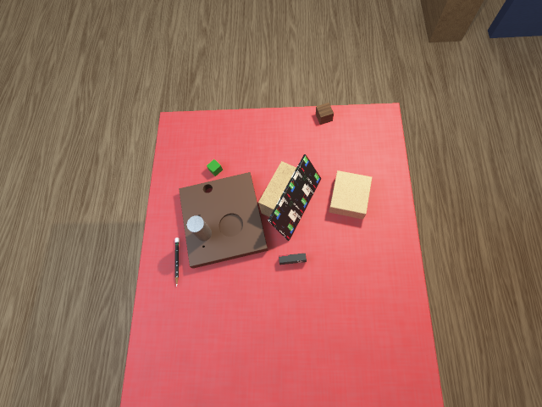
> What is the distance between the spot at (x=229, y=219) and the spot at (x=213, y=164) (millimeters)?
123
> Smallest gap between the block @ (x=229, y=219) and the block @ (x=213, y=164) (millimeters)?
17
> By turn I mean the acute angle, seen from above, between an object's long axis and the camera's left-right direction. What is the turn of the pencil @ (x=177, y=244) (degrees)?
85
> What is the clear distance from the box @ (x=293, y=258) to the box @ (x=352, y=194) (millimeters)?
98
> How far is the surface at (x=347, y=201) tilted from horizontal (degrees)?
0
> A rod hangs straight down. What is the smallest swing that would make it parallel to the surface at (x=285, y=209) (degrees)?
27
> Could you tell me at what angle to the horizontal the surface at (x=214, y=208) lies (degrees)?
0
